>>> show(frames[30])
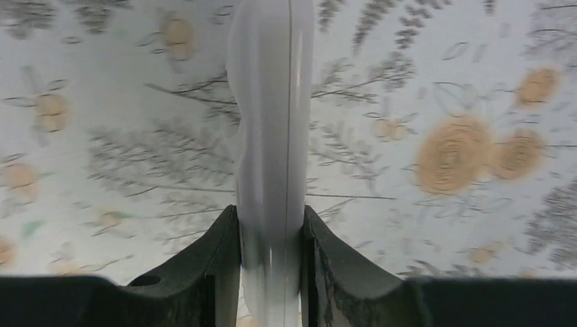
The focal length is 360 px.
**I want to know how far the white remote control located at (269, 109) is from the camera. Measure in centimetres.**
9.2 centimeters

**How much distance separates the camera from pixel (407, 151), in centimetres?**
19.1 centimeters

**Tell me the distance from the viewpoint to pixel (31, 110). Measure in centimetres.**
14.3 centimeters

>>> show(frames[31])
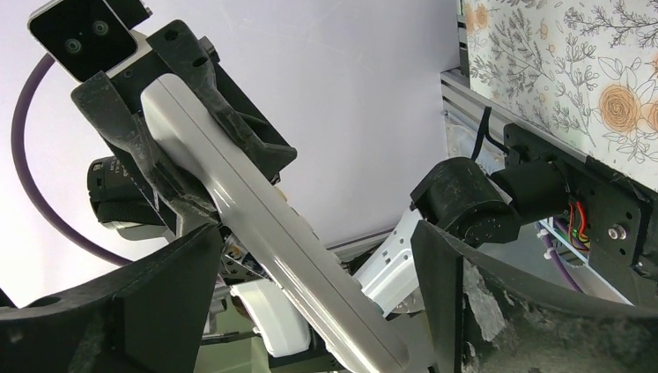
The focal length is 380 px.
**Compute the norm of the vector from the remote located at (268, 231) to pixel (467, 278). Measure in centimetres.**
6.1 centimeters

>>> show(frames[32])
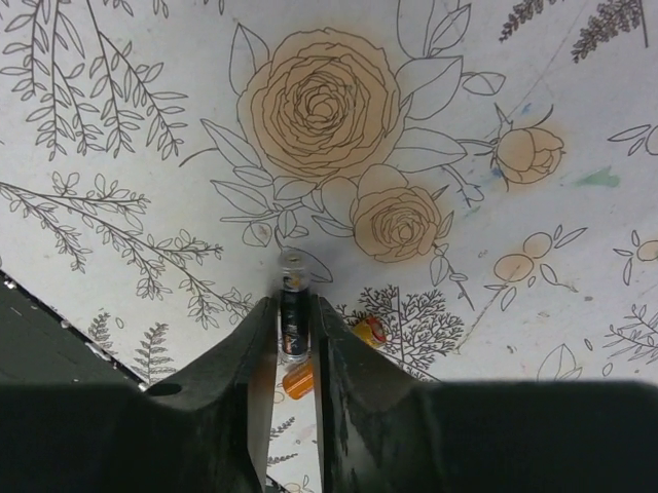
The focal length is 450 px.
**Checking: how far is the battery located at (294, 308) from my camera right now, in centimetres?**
14.6 centimeters

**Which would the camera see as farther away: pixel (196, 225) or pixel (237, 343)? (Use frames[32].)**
pixel (196, 225)

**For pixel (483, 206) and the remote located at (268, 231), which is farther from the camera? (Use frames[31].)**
pixel (483, 206)

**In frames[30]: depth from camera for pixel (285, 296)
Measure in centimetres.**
12.3 centimeters

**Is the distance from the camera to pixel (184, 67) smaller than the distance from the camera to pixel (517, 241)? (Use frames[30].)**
yes

